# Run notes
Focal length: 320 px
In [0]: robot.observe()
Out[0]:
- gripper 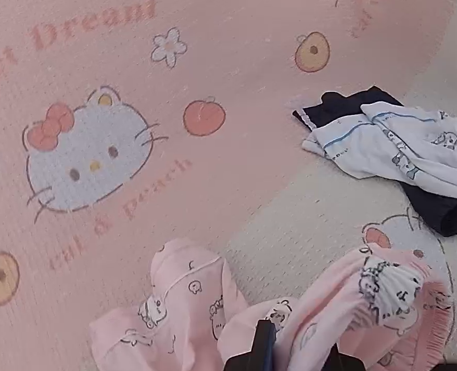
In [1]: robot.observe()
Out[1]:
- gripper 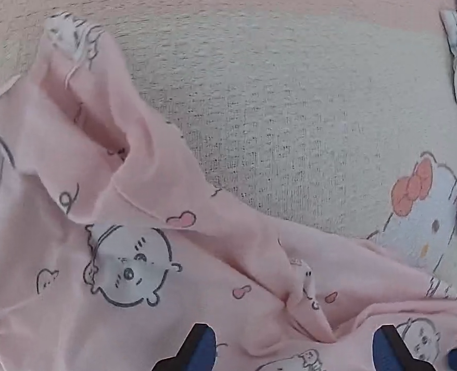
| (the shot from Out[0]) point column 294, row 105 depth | 44.9 cm |
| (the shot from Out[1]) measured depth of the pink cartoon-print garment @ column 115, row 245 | 13.2 cm |
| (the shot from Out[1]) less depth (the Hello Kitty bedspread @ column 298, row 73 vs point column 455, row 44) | the Hello Kitty bedspread @ column 298, row 73 |
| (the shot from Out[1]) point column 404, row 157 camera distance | 19.4 cm |
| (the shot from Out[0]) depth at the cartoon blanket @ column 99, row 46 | 36.9 cm |
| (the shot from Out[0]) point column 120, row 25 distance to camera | 37.7 cm |
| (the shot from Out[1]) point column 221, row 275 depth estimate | 14.4 cm |
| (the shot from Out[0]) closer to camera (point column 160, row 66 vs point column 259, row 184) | point column 259, row 184 |
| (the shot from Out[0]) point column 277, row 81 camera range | 47.1 cm |
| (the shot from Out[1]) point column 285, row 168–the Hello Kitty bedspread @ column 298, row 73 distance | 5.5 cm |
